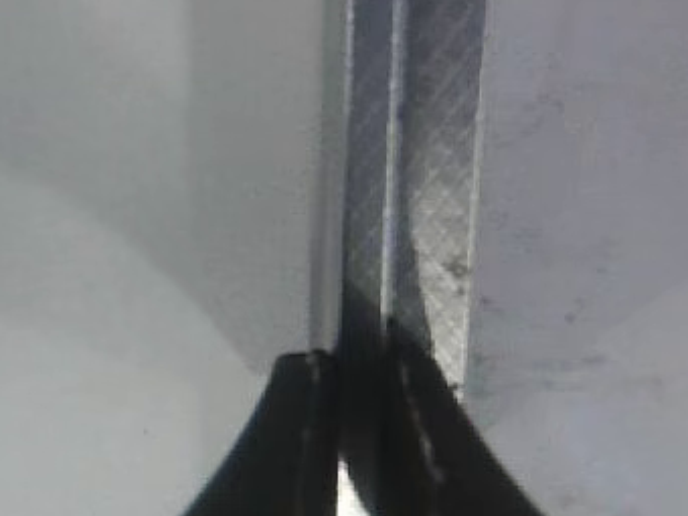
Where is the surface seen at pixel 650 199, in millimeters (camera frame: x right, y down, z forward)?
(42, -8, 135)

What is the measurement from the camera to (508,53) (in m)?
0.125

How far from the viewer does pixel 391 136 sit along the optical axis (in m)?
0.125

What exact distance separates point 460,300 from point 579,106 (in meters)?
0.030

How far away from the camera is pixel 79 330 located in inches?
5.07

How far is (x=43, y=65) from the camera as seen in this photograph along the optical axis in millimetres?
114

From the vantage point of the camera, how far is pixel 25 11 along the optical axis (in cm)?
11.2

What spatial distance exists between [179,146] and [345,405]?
0.128 feet

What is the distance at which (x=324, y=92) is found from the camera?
4.92 inches

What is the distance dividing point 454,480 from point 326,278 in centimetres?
4.8

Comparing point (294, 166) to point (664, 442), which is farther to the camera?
point (664, 442)

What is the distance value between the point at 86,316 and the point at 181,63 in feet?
0.115

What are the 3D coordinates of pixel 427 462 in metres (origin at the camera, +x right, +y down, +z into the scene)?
(0.008, 0.018, 0.093)

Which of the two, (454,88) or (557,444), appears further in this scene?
(557,444)

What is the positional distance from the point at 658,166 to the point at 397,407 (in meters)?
0.055

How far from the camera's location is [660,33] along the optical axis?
0.416ft

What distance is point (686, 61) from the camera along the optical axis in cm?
12.9

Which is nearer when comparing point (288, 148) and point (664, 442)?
point (288, 148)

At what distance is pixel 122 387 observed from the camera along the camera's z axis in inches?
5.24

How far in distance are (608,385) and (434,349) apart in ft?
0.088

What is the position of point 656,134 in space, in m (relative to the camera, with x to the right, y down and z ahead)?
(0.042, -0.016, 0.132)
